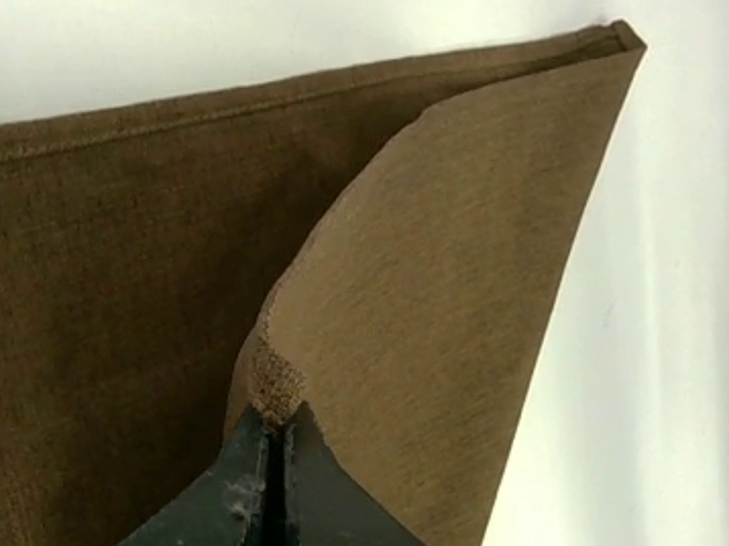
please estimate depth for pixel (542, 111) -> approx. 15.6 in
What's the depth of pixel (68, 500) in this frame? -> approx. 8.9 in
What is the depth value of pixel (96, 469)? -> approx. 9.2 in
Depth estimate for pixel (23, 174), please. -> approx. 8.5 in
Quick one: depth of pixel (609, 483)? -> approx. 19.9 in
please estimate depth for pixel (479, 534) -> approx. 14.3 in
Check whether the distance from the camera to pixel (198, 384) exceeds 15 in. -> no
How far from pixel (96, 469) is pixel (542, 111)? -> approx. 10.6 in
